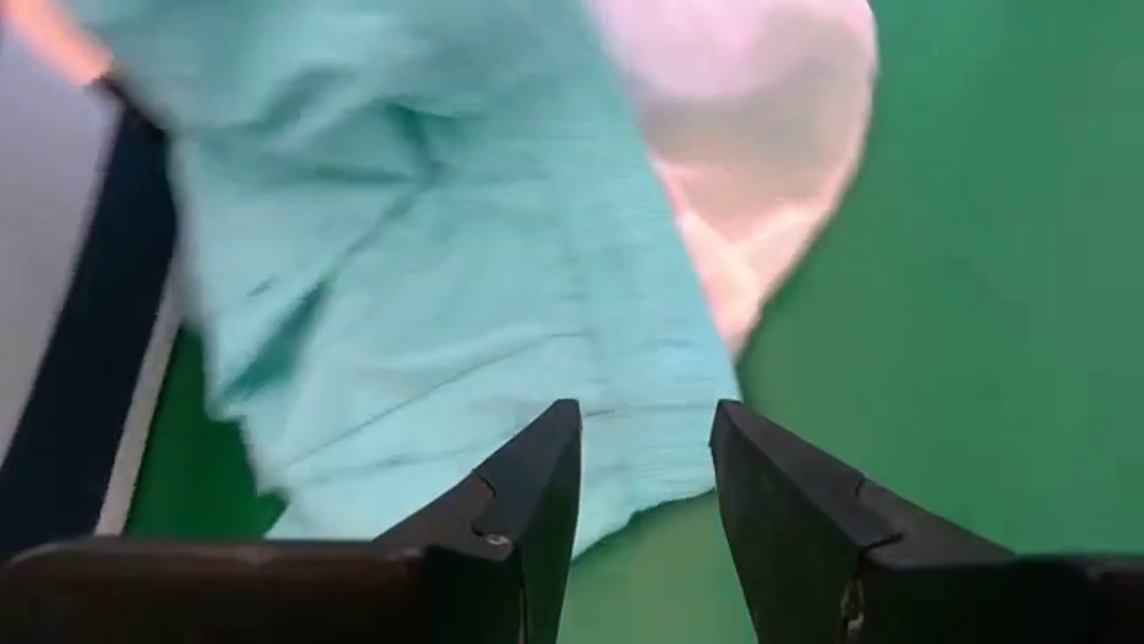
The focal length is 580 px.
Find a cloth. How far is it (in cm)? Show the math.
Pixel: (442, 276)
Endpoints: (198, 320), (648, 165)
Span in the image = √((648 − 198)² + (320 − 165)²) = 476 px
Real span ≈ 22.4 cm
Distance = focal length × real span ÷ span in the image = 580 × 22.4 ÷ 476 = 27.3 cm
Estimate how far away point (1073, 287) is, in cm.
20.4
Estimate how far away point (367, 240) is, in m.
0.271
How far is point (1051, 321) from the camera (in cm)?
20.3
